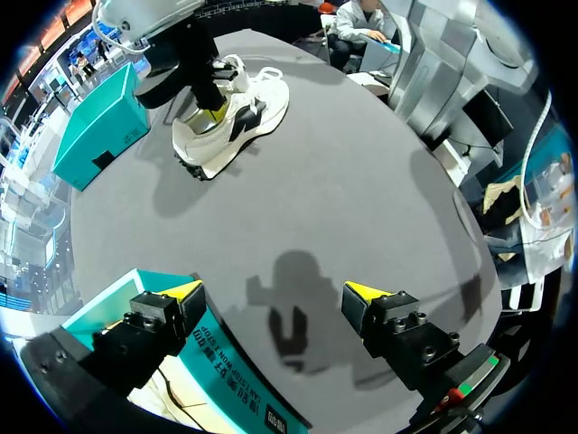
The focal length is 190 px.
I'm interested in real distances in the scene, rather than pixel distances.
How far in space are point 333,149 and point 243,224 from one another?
229 millimetres

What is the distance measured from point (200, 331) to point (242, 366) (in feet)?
0.30

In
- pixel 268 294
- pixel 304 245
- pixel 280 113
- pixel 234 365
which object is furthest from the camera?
pixel 280 113

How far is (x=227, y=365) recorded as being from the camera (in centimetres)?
18.1

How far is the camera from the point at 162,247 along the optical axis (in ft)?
0.95

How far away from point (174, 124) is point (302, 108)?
28.6 cm

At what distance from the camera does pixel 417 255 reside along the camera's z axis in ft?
0.96

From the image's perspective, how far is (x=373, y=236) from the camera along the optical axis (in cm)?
30.4

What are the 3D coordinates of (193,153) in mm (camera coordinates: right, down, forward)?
(-145, -103, 275)

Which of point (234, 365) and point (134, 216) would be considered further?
point (134, 216)

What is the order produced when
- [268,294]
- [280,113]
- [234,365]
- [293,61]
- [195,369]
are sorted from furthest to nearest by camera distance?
[293,61], [280,113], [268,294], [234,365], [195,369]

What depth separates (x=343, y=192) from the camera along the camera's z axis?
0.33 m

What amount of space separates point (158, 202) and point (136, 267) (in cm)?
13.6

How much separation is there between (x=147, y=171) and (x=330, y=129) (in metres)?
0.42

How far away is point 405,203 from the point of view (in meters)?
0.33

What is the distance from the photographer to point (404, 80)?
20.62 inches

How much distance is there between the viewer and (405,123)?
402 mm

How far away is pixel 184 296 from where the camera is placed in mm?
82

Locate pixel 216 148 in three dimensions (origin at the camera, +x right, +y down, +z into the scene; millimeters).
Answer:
(-114, -115, 298)

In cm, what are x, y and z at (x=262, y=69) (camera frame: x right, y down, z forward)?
(-6.5, -45.9, 46.5)

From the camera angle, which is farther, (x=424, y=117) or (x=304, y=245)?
(x=424, y=117)

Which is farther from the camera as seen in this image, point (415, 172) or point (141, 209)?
point (415, 172)

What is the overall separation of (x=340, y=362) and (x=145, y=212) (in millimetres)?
449
